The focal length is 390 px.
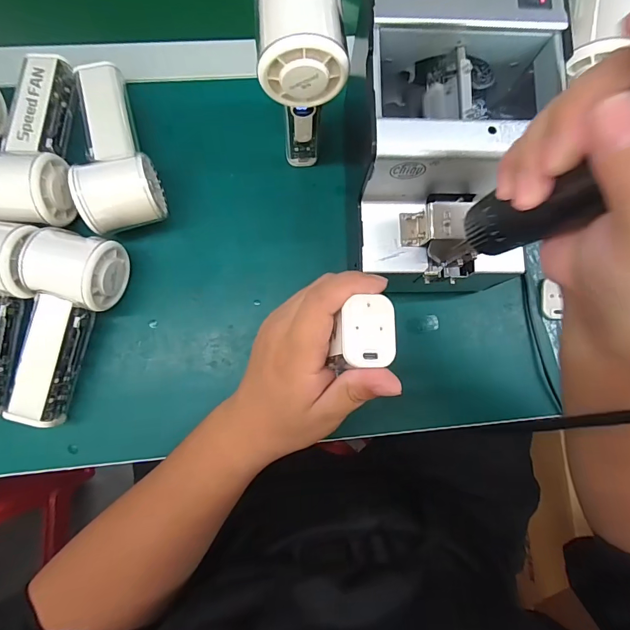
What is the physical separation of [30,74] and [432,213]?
1.173 feet

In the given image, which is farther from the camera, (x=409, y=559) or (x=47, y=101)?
(x=47, y=101)

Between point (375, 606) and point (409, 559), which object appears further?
point (409, 559)

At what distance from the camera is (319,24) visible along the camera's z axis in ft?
0.800

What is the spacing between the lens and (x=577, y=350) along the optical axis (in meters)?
0.214

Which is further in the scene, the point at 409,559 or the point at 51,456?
the point at 51,456

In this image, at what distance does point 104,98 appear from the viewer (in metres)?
0.345

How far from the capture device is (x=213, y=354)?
35.7 centimetres

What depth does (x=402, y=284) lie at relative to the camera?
373mm

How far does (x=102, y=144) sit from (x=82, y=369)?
188mm

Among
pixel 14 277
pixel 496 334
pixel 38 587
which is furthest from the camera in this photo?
pixel 496 334

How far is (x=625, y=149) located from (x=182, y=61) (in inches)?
16.52

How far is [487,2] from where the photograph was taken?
0.791 feet

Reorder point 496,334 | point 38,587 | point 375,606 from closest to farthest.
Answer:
point 375,606
point 38,587
point 496,334

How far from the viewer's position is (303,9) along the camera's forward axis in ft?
0.795

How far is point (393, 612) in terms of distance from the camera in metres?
0.240

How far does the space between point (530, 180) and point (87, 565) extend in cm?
34.8

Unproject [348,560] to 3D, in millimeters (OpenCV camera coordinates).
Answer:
(26, 181, 290)

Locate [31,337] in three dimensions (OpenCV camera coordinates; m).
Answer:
(-0.227, 0.018, 0.325)

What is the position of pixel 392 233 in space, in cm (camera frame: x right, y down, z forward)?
(5.8, -6.0, 28.8)

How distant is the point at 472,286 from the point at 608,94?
23.6cm

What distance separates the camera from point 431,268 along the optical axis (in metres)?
0.289

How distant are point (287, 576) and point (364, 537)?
0.075 metres
